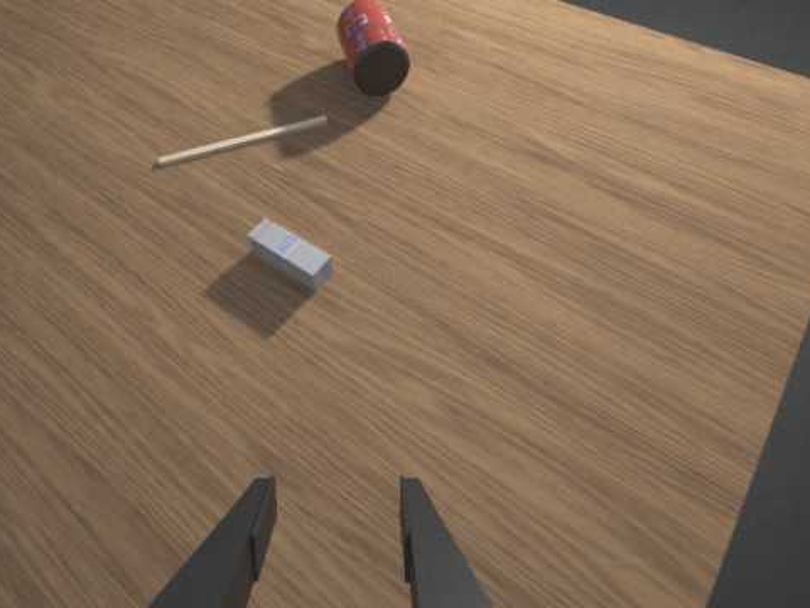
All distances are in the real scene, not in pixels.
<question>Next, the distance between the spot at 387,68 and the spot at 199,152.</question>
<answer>Roughly 257 millimetres.</answer>
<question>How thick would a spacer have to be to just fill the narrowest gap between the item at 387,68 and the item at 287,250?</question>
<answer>Roughly 240 millimetres.</answer>
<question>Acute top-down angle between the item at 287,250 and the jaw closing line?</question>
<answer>Roughly 36°.</answer>
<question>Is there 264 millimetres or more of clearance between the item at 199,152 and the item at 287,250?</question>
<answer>Nope.</answer>
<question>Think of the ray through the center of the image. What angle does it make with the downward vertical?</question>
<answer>Roughly 31°.</answer>
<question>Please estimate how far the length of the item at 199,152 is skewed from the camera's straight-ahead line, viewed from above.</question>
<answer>Roughly 67°.</answer>
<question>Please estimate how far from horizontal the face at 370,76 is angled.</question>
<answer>Roughly 90°.</answer>
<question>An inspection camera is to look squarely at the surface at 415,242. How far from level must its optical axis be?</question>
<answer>Roughly 90°.</answer>
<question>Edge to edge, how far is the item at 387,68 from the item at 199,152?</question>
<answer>Roughly 56 millimetres.</answer>
